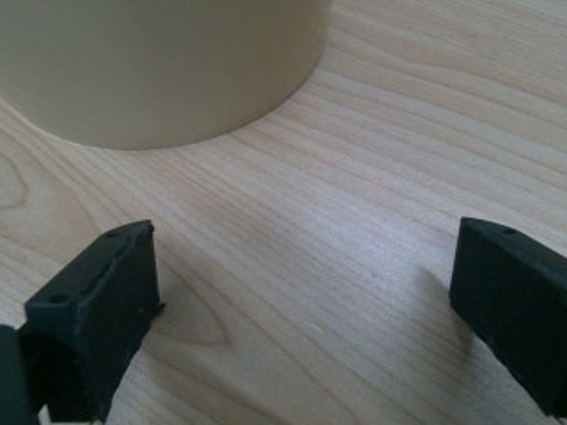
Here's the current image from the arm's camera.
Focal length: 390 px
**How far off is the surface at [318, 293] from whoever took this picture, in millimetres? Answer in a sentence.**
I'd say 105 mm.

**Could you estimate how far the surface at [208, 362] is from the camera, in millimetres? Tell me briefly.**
Somewhere near 96 mm.

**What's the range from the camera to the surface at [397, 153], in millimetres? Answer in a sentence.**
That's 129 mm.

